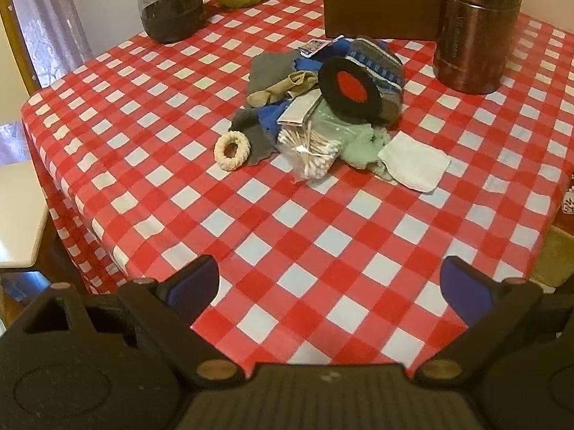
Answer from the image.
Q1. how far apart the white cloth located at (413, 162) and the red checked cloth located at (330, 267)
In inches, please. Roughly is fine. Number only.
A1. 6

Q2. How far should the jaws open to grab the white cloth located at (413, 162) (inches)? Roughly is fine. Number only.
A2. 3

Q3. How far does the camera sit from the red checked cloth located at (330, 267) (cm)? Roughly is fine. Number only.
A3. 34

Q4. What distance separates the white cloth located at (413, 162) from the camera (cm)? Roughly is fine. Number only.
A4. 43

